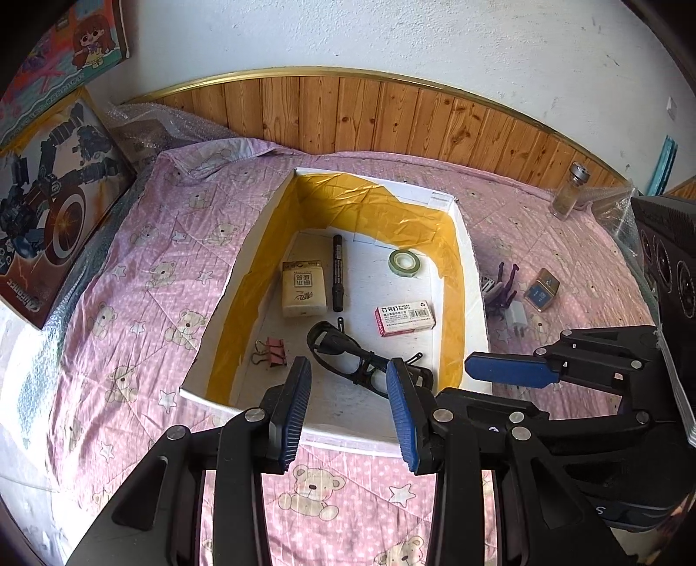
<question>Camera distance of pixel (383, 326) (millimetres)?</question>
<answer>319 mm</answer>
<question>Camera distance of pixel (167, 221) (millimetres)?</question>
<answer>413 mm</answer>
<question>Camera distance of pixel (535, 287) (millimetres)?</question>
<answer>365 mm</answer>
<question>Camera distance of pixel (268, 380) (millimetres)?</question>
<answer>280 mm</answer>
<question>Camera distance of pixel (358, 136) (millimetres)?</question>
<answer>577 mm</answer>
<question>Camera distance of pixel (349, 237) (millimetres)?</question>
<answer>412 mm</answer>
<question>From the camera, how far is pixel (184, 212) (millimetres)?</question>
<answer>430 mm</answer>
